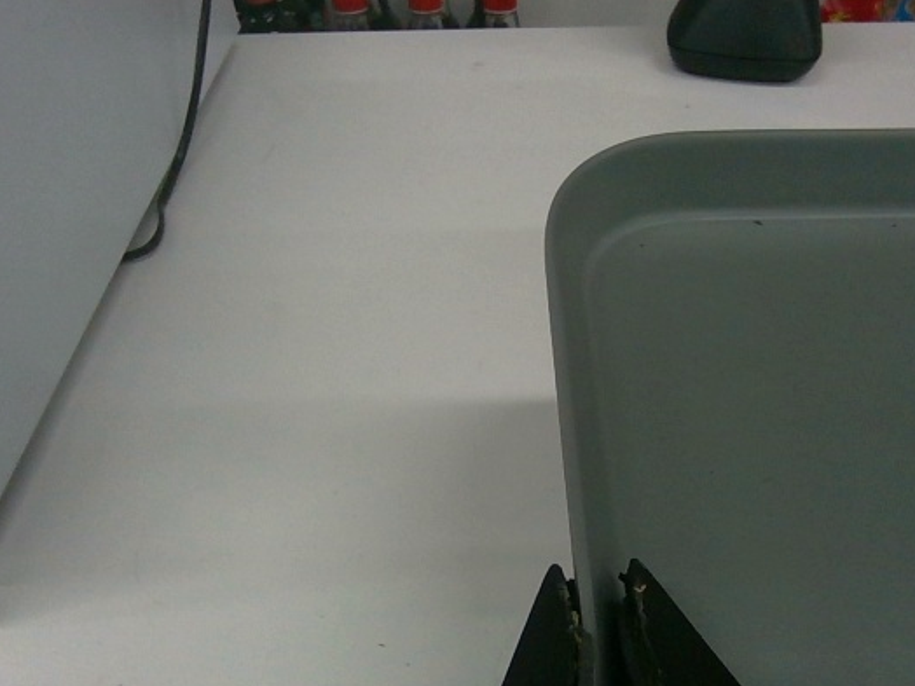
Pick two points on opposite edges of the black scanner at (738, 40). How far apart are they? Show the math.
Actual size ~ 9.3 cm
Edge pixels: (667, 40), (821, 40)
Apparent size = 821 - 667 = 154 px
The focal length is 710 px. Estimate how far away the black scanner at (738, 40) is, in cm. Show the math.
Depth = focal length * actual size / apparent size = 710 * 9.3 / 154 = 42.9 cm
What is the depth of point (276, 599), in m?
0.20
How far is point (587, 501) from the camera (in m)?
0.11
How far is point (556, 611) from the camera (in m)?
0.08
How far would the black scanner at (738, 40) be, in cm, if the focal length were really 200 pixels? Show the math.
Depth = focal length * actual size / apparent size = 200 * 9.3 / 154 = 12.1 cm
